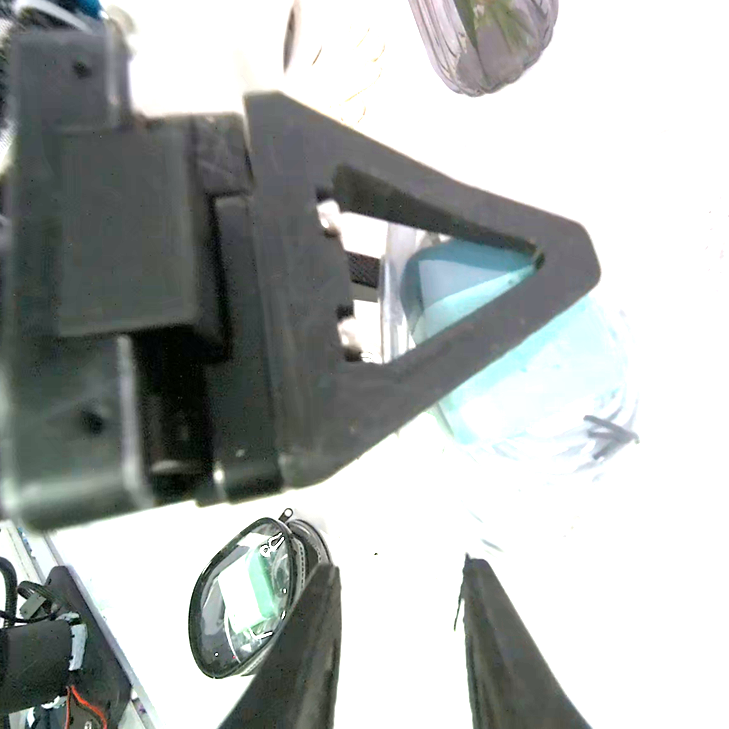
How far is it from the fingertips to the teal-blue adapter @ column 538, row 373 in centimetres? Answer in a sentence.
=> The Euclidean distance from the gripper fingertips to the teal-blue adapter @ column 538, row 373 is 5.5 cm.
